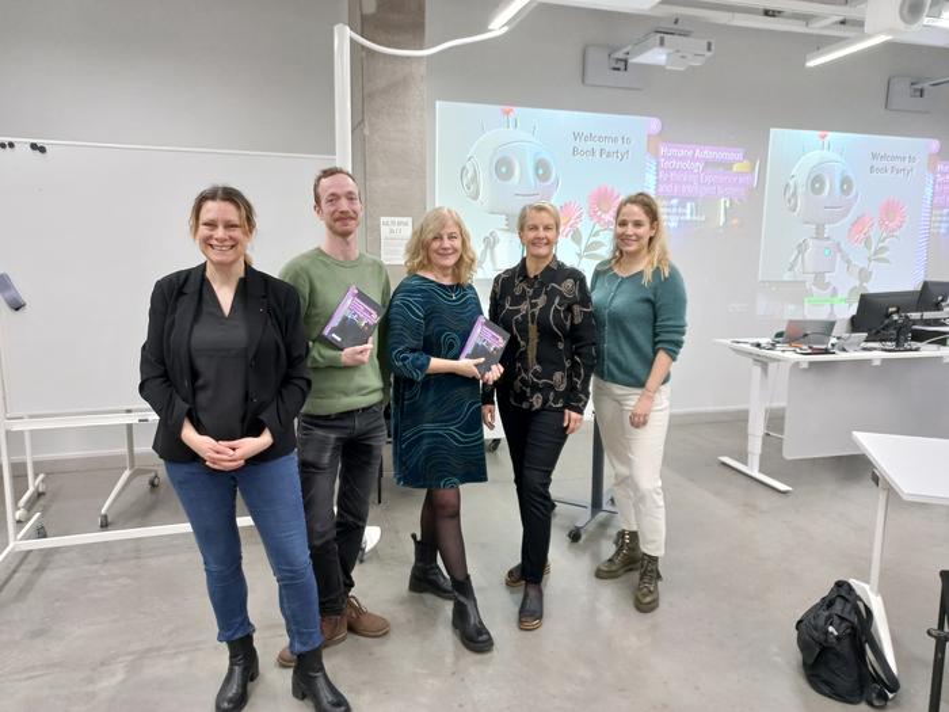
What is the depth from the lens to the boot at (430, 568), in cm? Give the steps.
Edge pixels: (416, 534), (416, 593)
Real size parallel to the image plane ≈ 26.2 cm
Size in the image = 593 - 534 = 59 px
Focal length ≈ 680 px
Distance = focal length · real size / size in the image = 680 · 26.2 / 59 = 302.0 cm
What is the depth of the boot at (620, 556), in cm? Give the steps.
Edge pixels: (635, 531), (606, 579)
Real size parallel to the image plane ≈ 27.3 cm
Size in the image = √((635 - 606)² + (579 - 531)²) = 56 px
Distance = focal length · real size / size in the image = 680 · 27.3 / 56 = 331.5 cm
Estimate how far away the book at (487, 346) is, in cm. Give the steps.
Edge pixels: (502, 329), (480, 376)
Real size parallel to the image plane ≈ 19.4 cm
Size in the image = √((502 - 480)² + (376 - 329)²) = 52 px
Distance = focal length · real size / size in the image = 680 · 19.4 / 52 = 253.7 cm
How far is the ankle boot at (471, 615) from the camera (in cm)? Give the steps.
Edge pixels: (453, 579), (480, 654)
Real size parallel to the image plane ≈ 31.1 cm
Size in the image = √((480 - 453)² + (654 - 579)²) = 80 px
Distance = focal length · real size / size in the image = 680 · 31.1 / 80 = 264.4 cm
